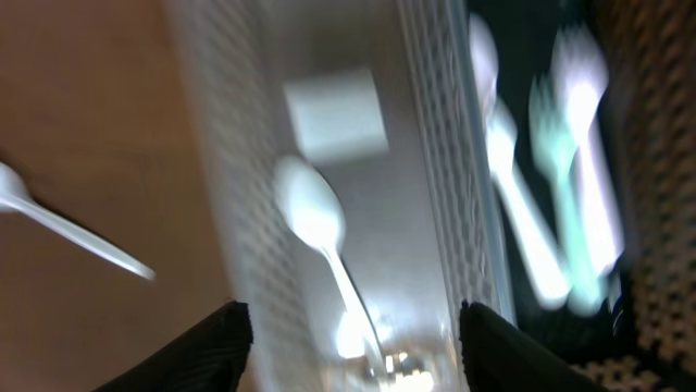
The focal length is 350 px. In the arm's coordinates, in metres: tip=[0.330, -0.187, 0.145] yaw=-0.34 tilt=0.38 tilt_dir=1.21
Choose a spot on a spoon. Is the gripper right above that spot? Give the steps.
Spoon: pixel (15, 199)
Where the gripper would land: (346, 227)
Offset right in the picture ≈ -0.236 m
Offset up in the picture ≈ 0.016 m
Picture right, in the arm's axes = (cos(yaw), sin(yaw)) = (cos(-0.34), sin(-0.34)) = (0.943, -0.333)
Picture up, in the arm's axes = (-sin(yaw), cos(yaw)) = (0.333, 0.943)
Move = offset right × picture right + offset up × picture up = -0.236 × (0.943, -0.333) + 0.016 × (0.333, 0.943) = (-0.217, 0.094) m
Target = tip + move = (0.330, -0.187) + (-0.217, 0.094) = (0.113, -0.093) m
Distance to move = √((-0.217)² + 0.094²) = 0.236 m
Lined up (within 0.02 m)? 0.236 ≥ 0.02, so no
